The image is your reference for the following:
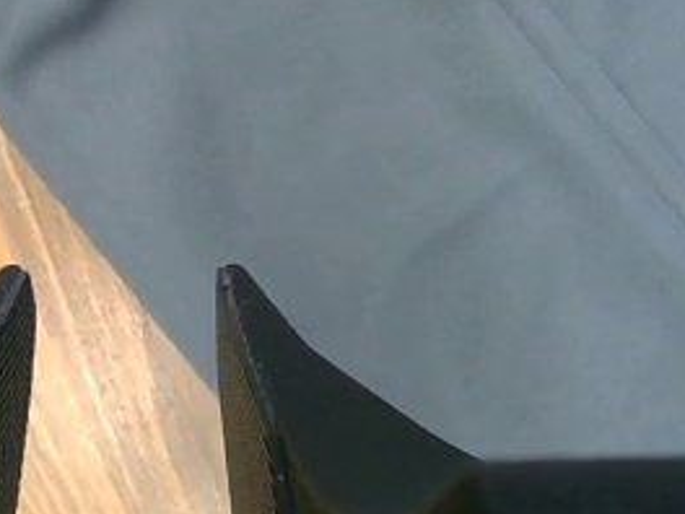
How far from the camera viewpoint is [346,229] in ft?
0.743

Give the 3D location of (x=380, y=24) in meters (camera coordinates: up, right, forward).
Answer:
(0.050, 0.008, 0.218)

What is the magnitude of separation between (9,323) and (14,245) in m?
0.115

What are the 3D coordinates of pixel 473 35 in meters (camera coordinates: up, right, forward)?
(0.047, 0.027, 0.219)

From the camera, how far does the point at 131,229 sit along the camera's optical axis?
22.7cm

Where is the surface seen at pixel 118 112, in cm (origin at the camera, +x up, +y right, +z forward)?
(3.2, -5.0, 22.2)

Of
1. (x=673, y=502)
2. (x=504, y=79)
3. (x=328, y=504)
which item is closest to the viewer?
(x=673, y=502)

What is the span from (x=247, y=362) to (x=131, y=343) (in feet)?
0.432

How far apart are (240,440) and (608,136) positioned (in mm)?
141

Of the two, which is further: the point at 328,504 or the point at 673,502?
the point at 328,504

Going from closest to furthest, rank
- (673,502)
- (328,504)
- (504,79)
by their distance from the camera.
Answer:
(673,502), (328,504), (504,79)

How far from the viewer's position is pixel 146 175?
0.738 ft

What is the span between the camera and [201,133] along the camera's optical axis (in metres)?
0.223

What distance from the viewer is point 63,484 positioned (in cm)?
23.9

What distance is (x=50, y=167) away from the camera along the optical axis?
22.4cm

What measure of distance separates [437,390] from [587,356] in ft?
0.105

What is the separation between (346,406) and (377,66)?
13.5 cm

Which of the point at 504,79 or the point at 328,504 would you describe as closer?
the point at 328,504

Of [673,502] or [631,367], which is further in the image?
[631,367]

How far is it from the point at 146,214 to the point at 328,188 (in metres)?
0.041

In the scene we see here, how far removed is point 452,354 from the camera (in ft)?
0.756

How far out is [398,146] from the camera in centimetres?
22.3

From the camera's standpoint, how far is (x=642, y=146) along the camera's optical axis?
223 mm
